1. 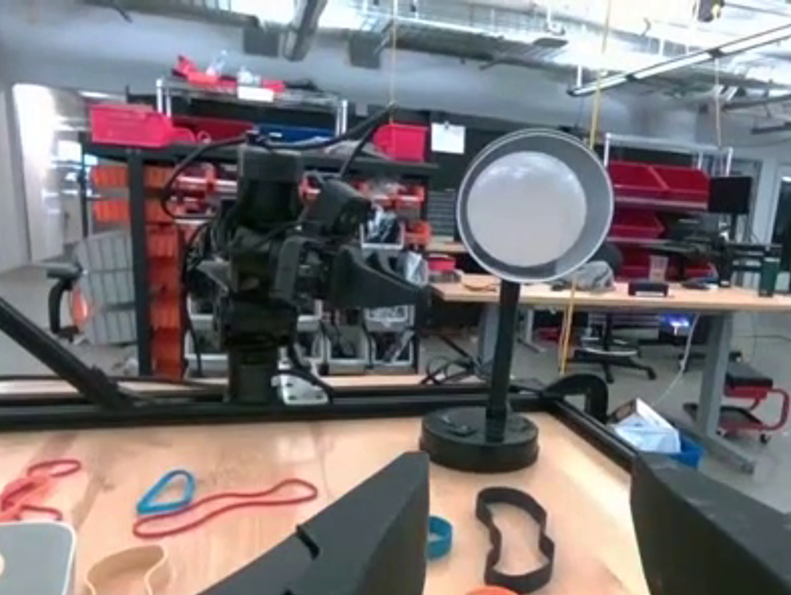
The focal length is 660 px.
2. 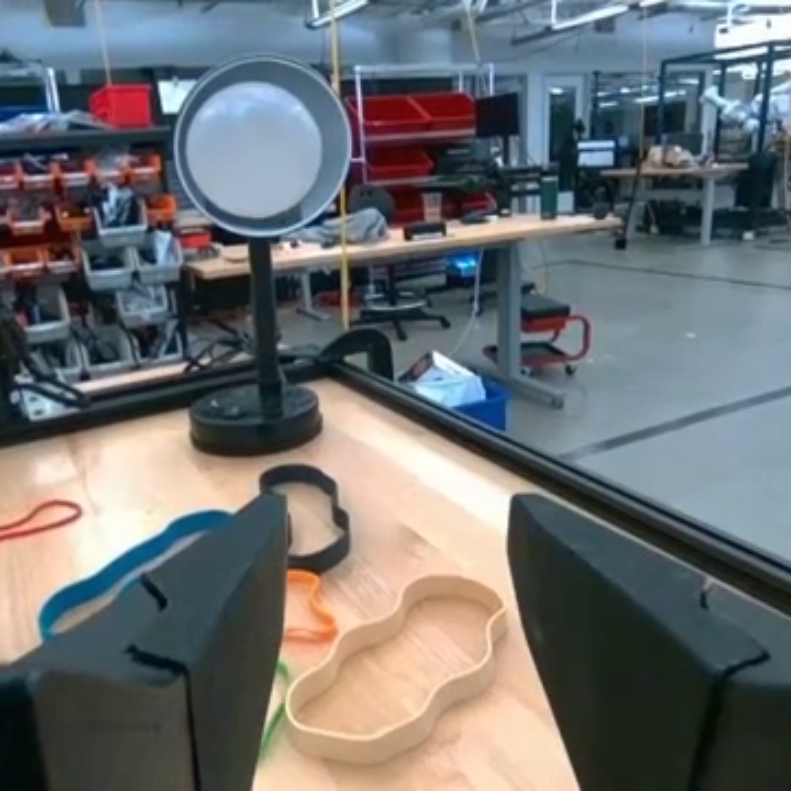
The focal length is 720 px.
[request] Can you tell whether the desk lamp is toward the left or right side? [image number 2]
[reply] left
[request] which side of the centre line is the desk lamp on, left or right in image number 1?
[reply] right
